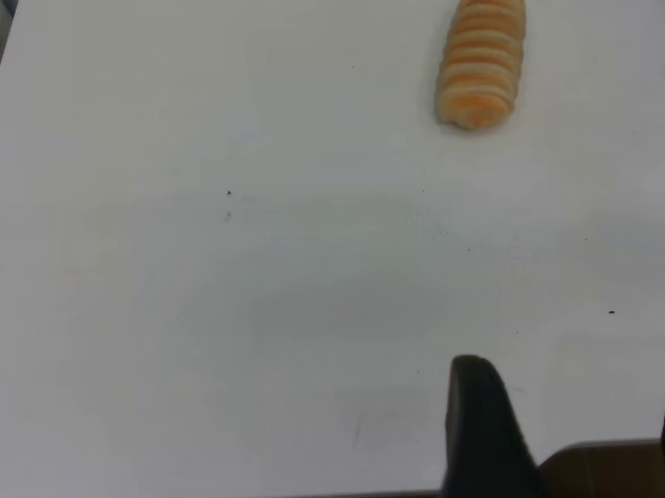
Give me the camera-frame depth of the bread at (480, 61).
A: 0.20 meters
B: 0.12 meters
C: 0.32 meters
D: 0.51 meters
D: 0.51 meters

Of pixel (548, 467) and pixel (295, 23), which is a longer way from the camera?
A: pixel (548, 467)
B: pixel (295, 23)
B: pixel (295, 23)

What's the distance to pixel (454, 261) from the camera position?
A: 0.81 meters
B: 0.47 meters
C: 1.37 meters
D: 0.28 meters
B: 0.47 meters

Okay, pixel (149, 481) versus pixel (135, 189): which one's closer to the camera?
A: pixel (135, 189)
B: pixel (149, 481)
B: pixel (149, 481)

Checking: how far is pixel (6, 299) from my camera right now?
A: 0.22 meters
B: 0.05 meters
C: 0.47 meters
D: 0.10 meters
C: 0.47 meters

